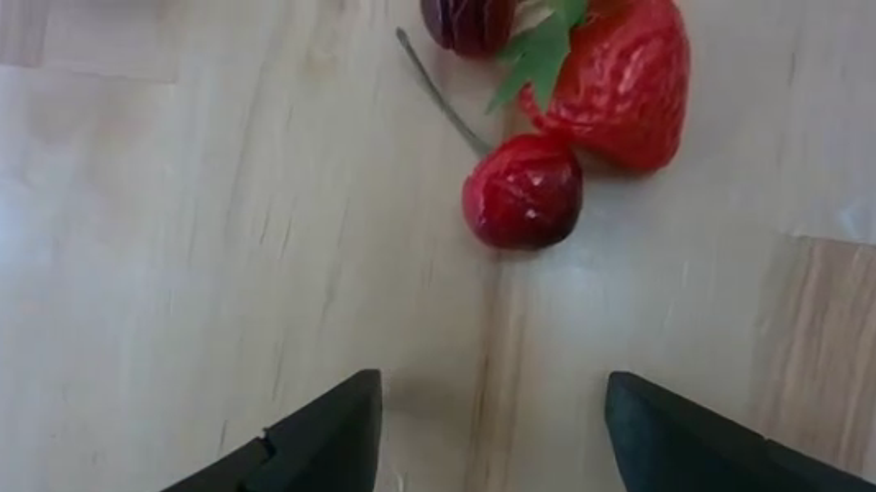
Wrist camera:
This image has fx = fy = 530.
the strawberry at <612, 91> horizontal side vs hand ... right
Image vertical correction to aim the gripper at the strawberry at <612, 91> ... up
